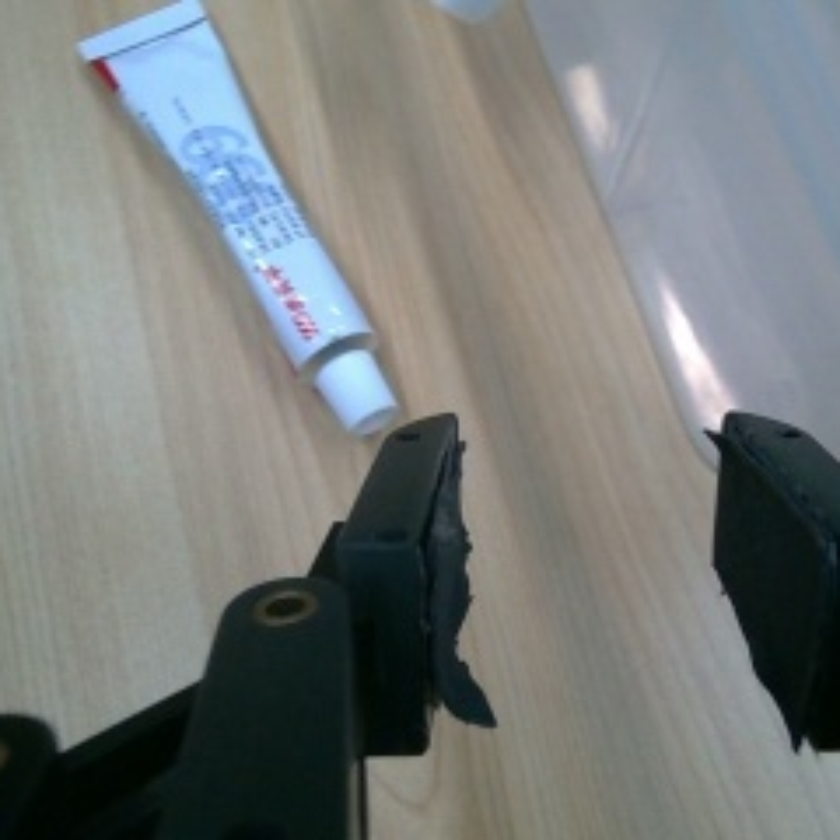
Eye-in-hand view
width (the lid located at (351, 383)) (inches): 0.5
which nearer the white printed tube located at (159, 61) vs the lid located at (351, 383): lid
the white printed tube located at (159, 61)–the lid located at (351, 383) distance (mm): 109
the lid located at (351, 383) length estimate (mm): 19
